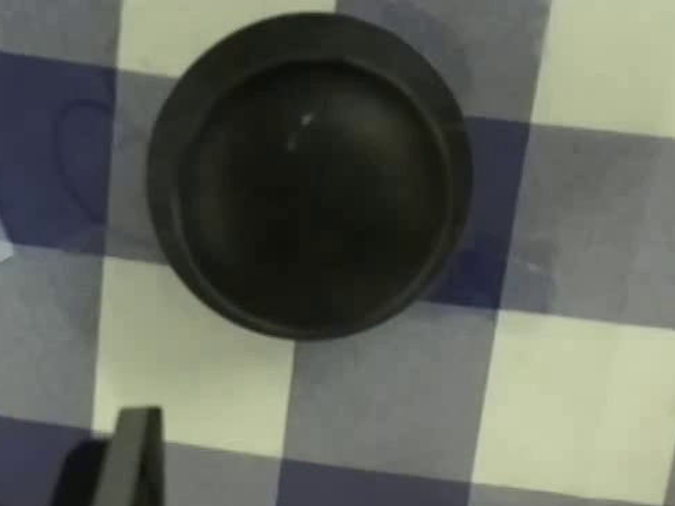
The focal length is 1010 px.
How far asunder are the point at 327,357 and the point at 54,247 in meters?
0.066

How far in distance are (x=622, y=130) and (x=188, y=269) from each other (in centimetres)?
10.4

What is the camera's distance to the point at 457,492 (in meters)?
0.235

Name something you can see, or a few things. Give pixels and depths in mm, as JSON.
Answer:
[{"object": "knob", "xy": [312, 176], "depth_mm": 166}]

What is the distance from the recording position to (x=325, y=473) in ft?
0.763

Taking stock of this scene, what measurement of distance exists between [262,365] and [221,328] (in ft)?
0.042

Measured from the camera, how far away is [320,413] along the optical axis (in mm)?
230

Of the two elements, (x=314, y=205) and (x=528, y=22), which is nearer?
(x=314, y=205)

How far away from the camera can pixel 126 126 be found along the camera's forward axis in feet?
0.717

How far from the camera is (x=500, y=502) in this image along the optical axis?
0.772 feet

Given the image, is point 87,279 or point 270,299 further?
point 87,279

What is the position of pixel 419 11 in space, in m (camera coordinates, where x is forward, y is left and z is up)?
(0.218, -0.017, 0.050)

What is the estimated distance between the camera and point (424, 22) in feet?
0.718

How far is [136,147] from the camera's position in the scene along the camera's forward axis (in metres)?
0.219

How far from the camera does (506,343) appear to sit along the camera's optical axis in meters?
0.230

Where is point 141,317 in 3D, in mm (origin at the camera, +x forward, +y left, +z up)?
(225, 44, -15)
